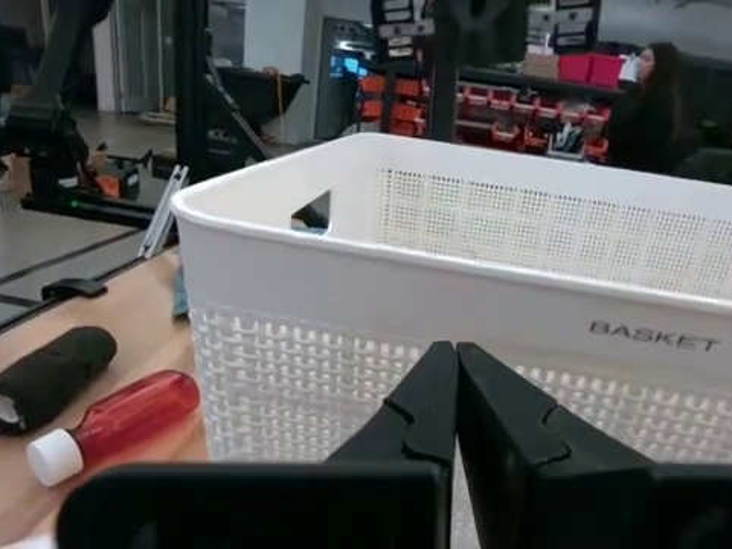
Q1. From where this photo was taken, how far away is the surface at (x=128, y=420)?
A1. 338 mm

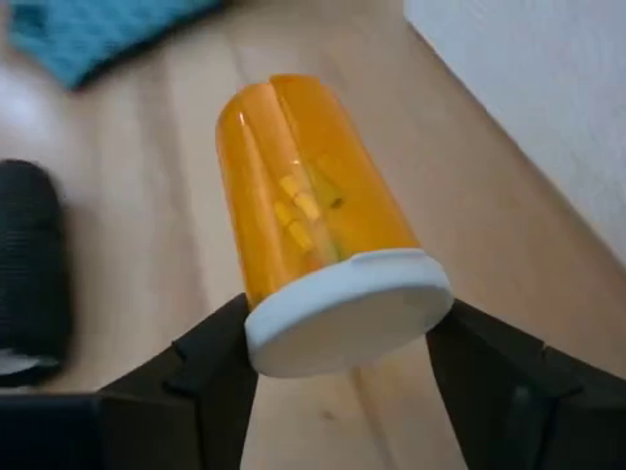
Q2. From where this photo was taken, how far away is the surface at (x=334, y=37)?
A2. 243 mm

